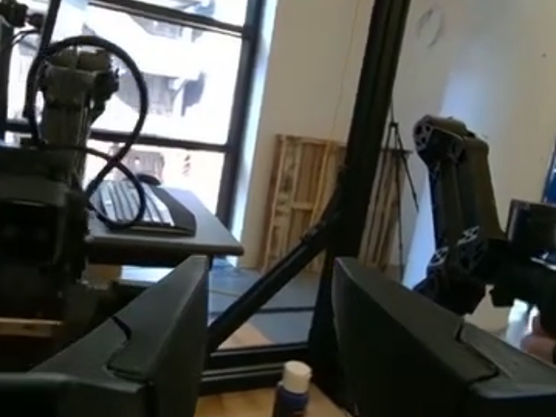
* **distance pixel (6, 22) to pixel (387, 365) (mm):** 1155
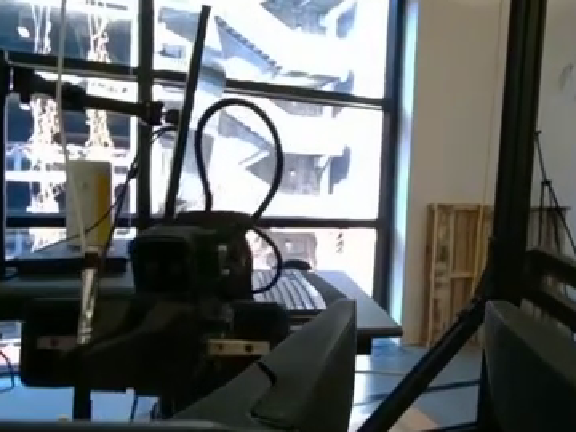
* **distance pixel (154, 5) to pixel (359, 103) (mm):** 1372
